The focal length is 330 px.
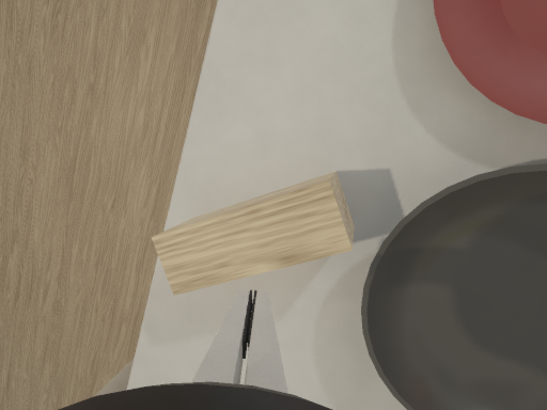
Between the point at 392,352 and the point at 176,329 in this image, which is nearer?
the point at 392,352

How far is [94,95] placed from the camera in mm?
1171

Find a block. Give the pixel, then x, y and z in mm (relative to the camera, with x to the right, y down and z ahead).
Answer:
(258,235), at (-8, 15, 167)

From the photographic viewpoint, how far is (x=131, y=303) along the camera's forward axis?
130.3 centimetres

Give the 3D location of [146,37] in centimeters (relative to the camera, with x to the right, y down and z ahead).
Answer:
(-41.2, -54.4, 108.3)

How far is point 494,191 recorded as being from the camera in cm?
16.1

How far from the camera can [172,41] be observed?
106.3 centimetres

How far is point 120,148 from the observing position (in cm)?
118.6

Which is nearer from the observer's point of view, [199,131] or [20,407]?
[199,131]

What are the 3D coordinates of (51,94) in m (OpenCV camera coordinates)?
(-0.810, -0.404, 1.215)

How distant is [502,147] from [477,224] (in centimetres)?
4.2

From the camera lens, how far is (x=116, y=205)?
4.049 ft

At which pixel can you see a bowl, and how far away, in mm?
(465, 297), 188 mm

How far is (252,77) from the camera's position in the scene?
0.20m

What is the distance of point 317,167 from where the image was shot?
19.9cm

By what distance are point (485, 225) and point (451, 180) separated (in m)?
0.03

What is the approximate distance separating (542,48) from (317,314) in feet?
0.61

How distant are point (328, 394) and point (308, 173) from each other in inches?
5.93
